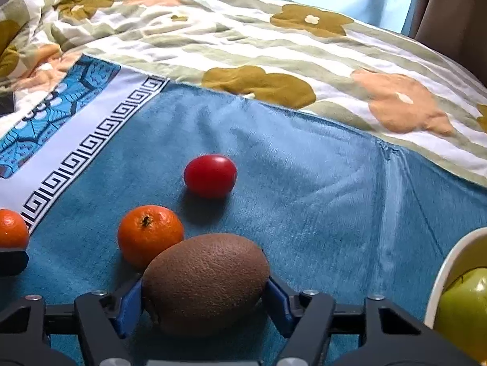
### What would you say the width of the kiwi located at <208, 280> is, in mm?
approximately 58mm

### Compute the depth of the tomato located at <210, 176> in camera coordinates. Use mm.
approximately 196mm

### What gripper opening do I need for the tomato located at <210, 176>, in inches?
approximately 1.4in

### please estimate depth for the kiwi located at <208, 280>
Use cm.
approximately 12.6cm

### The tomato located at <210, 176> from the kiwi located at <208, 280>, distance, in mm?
approximately 86mm

